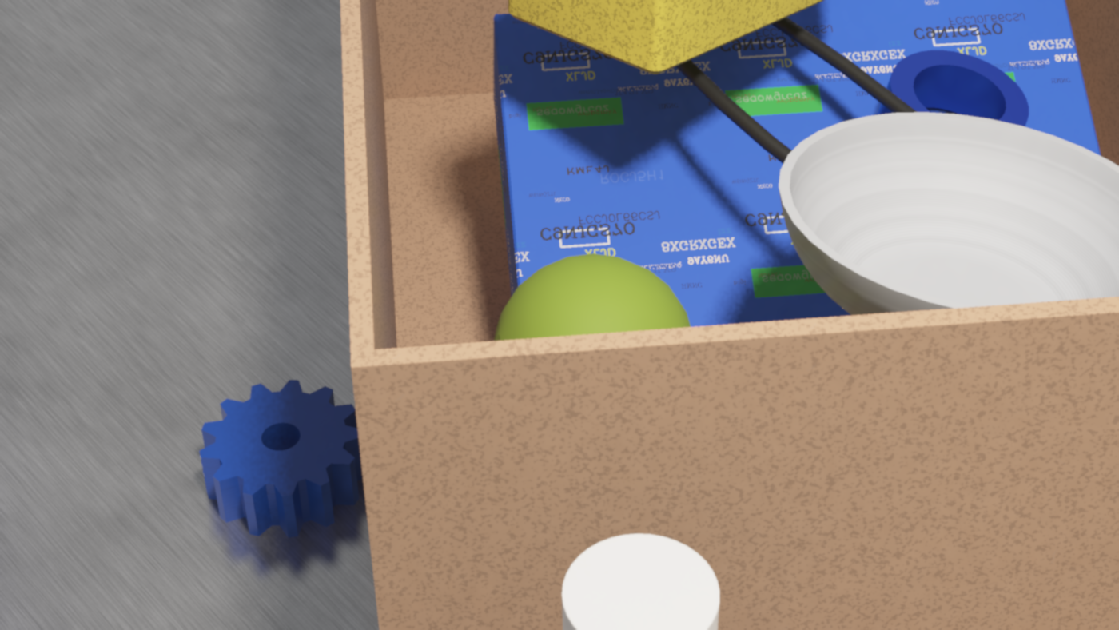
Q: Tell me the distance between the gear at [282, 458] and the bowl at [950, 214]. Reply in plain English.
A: Roughly 10 inches in a straight line.
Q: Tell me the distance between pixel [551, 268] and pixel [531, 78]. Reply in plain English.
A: Roughly 7 inches in a straight line.
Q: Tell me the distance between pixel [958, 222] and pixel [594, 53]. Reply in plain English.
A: Roughly 6 inches in a straight line.
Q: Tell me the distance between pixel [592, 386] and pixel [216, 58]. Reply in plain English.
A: Roughly 20 inches in a straight line.
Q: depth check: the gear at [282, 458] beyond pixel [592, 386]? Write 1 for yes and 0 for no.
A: 1
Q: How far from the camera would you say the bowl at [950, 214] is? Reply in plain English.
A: Maybe 24 inches.
